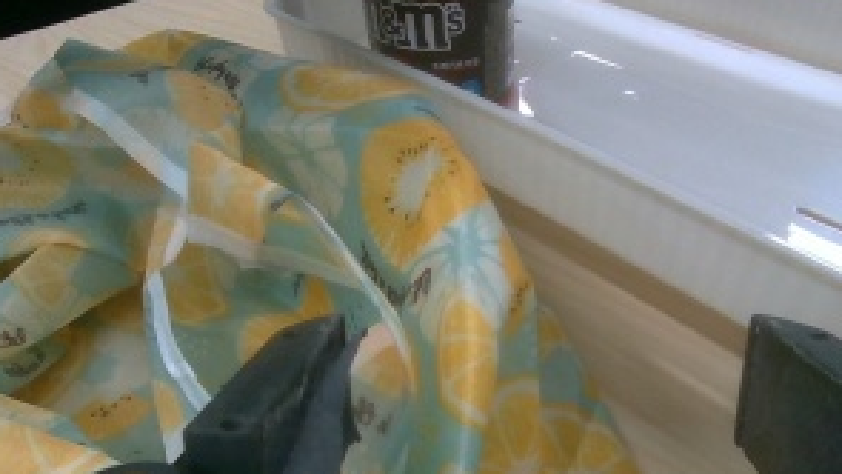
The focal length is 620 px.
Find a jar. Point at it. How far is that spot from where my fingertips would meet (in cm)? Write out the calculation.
Where the fingertips would meet: at (536, 347), depth ≈ 11.2 cm
Jar: at (440, 24), depth ≈ 24.9 cm
Ahead = object depth − fingertip depth = 24.9 − 11.2 = 13.7 cm
Right of the fingertips ≈ -2.7 cm
Down from the fingertips ≈ -12.2 cm
Distance = √(ahead² + right² + down²) = √(13.7² + (-2.7)² + (-12.2)²) = 18.5 cm
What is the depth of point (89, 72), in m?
0.214
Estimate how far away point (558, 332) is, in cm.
21.3
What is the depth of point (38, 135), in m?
0.220
